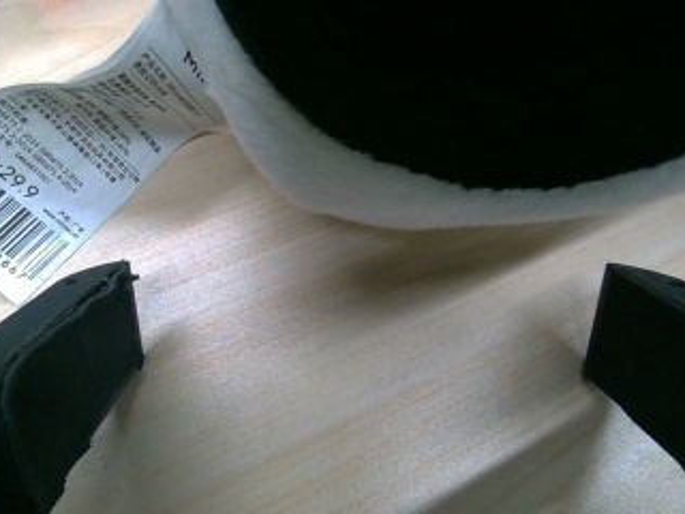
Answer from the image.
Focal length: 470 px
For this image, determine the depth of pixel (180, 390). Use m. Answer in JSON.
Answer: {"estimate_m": 0.093}
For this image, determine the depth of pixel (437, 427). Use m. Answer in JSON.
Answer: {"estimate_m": 0.092}
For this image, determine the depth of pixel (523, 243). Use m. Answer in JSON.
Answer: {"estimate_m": 0.112}
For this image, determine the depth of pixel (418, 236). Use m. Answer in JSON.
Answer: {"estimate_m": 0.111}
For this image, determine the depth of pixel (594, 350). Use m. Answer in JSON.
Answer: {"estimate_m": 0.088}
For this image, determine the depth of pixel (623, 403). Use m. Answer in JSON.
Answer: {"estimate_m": 0.080}
